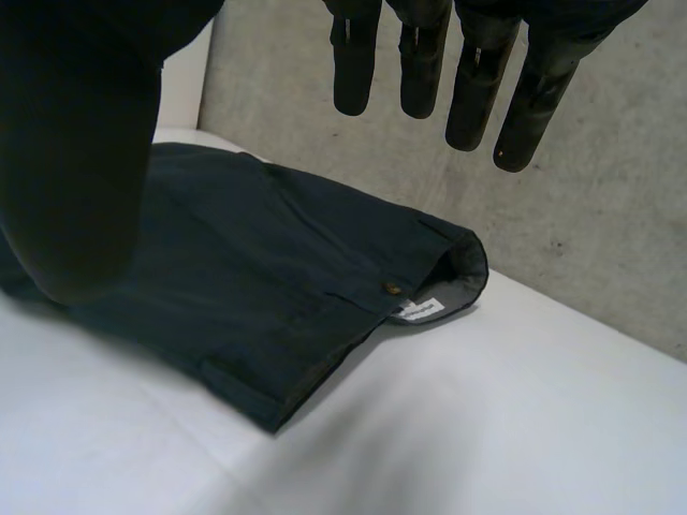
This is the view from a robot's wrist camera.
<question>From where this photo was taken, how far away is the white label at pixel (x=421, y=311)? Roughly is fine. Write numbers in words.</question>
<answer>Seventeen inches.</answer>
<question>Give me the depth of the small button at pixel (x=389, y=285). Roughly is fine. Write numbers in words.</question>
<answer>Sixteen inches.</answer>
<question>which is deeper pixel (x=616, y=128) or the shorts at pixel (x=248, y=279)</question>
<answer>Pixel (x=616, y=128).</answer>
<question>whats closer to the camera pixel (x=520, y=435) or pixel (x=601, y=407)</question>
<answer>Pixel (x=520, y=435).</answer>
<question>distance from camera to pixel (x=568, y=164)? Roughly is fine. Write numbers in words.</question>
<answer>Twenty-three inches.</answer>
